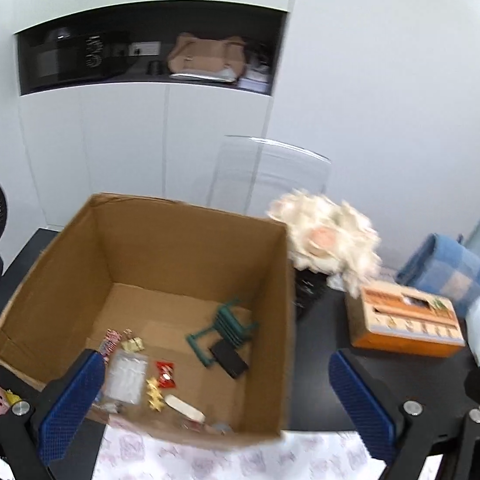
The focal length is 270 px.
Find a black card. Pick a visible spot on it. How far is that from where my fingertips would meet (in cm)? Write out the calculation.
Where the fingertips would meet: at (216, 342), depth ≈ 13.1 cm
Black card: at (230, 363), depth ≈ 40.5 cm
Forward = object depth - fingertip depth = 40.5 - 13.1 = 27.4 cm
Right of the fingertips ≈ 2.2 cm
Down from the fingertips ≈ 10.7 cm
Total distance = √(forward² + right² + down²) = √(27.4² + 2.2² + 10.7²) = 29.5 cm
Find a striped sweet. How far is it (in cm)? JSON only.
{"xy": [108, 349], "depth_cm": 40.1}
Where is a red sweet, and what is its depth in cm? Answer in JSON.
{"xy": [166, 373], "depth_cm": 38.5}
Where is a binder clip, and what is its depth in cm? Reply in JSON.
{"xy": [133, 345], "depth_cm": 40.5}
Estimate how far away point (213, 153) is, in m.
1.069
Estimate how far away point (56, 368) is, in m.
0.321
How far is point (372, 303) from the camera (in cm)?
46.4
